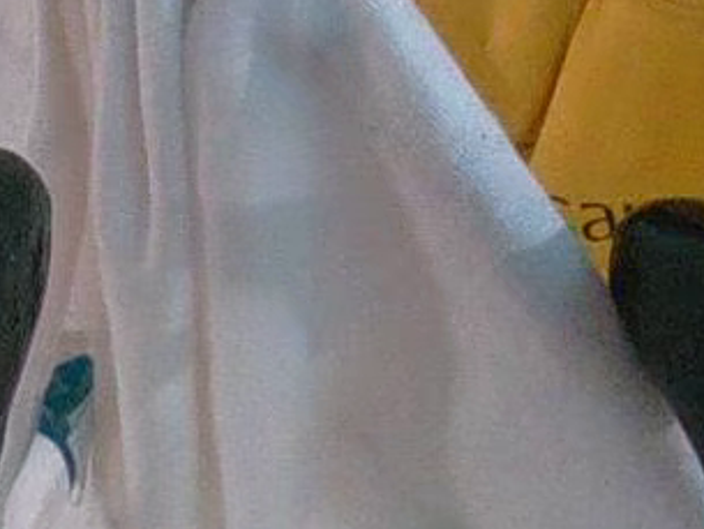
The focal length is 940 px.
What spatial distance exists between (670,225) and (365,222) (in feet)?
0.116

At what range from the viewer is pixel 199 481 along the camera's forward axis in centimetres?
14.9

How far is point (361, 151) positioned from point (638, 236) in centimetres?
3.1

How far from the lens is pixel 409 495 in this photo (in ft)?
0.434

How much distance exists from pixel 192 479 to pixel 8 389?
0.196ft

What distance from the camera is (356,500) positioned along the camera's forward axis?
0.139m

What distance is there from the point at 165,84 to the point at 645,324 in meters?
0.061

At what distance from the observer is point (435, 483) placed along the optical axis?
0.128 meters

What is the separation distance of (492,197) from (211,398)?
0.059m

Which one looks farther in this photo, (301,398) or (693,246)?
(301,398)

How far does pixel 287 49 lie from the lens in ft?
0.348

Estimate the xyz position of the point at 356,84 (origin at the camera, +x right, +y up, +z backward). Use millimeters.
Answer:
(0, 20, -104)

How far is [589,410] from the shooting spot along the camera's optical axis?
0.104 meters

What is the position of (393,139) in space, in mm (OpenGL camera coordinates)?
(5, 14, -104)

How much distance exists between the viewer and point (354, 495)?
0.139 meters

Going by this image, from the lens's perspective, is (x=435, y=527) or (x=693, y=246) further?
(x=435, y=527)

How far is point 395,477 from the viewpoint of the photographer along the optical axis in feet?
0.434

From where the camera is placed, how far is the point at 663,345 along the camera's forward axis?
0.097 meters

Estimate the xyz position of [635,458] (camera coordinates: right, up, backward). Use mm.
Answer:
(29, -20, -103)

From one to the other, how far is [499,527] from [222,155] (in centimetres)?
5.7
